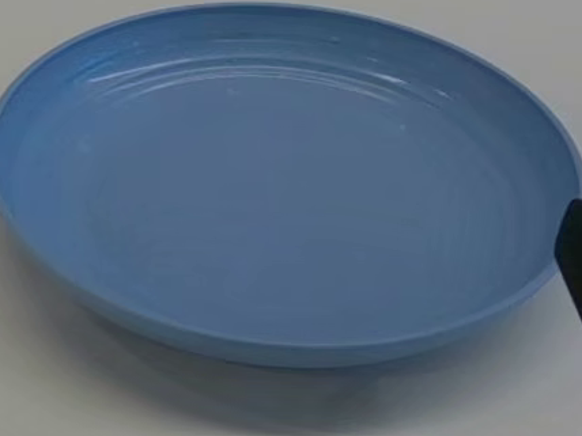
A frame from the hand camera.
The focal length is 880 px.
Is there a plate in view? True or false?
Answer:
true
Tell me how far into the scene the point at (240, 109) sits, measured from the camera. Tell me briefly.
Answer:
0.354 meters.
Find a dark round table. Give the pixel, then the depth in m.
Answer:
I don't see any dark round table in this image.
